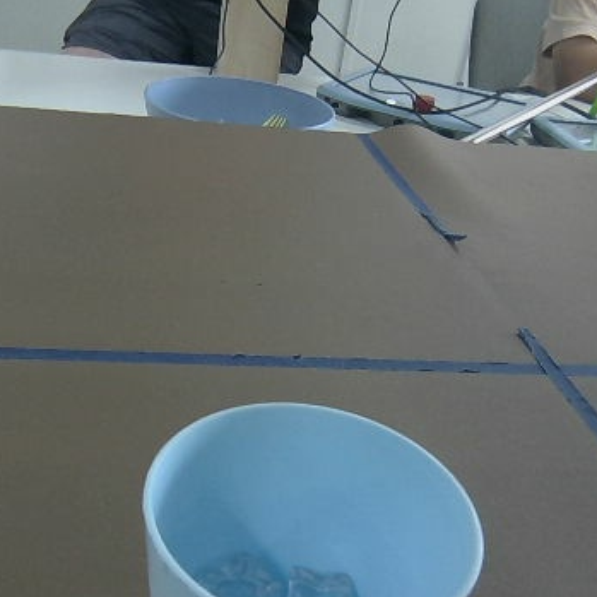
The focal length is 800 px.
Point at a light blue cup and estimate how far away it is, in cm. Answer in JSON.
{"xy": [312, 486], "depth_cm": 21.7}
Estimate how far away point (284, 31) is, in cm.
125.5
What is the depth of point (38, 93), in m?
1.111
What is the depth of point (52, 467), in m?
0.307
